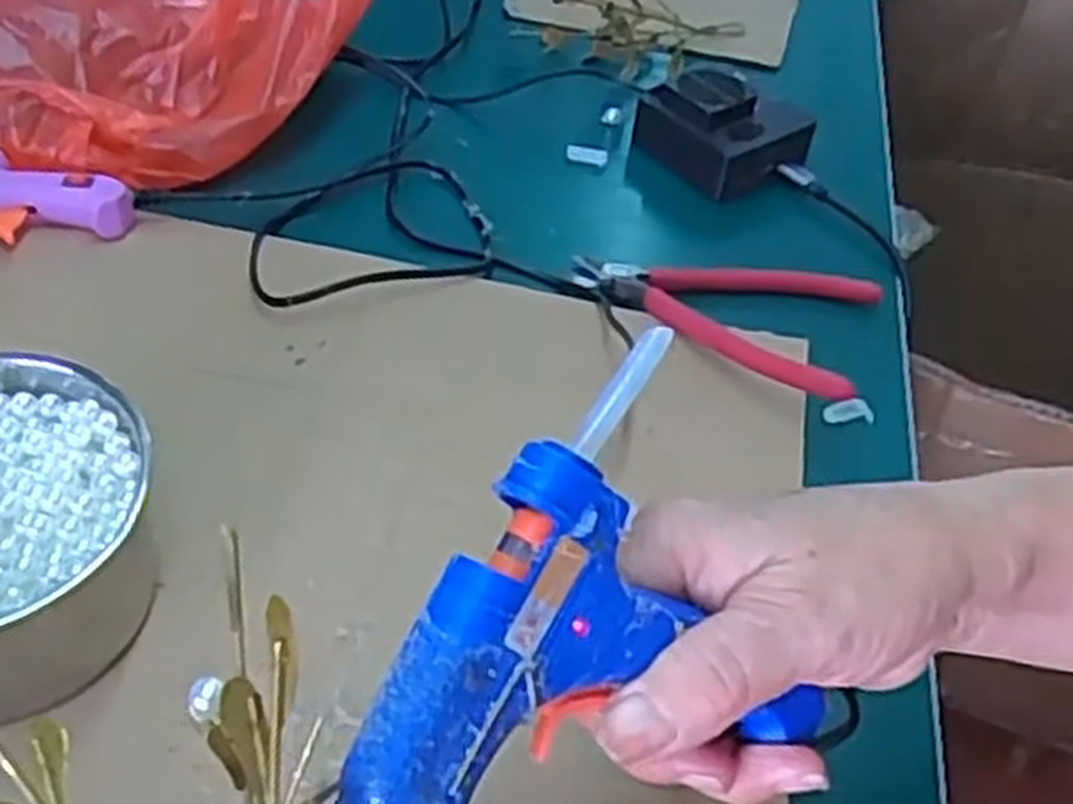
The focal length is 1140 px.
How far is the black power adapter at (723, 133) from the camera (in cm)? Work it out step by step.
Edge pixels: (661, 83), (800, 165)
Actual size ≈ 9.2 cm
Size in pixels = √((800 − 661)² + (165 − 83)²) = 161 px
Distance from the camera = focal length × actual size ÷ size in pixels = 1140 × 9.2 ÷ 161 = 65.1 cm
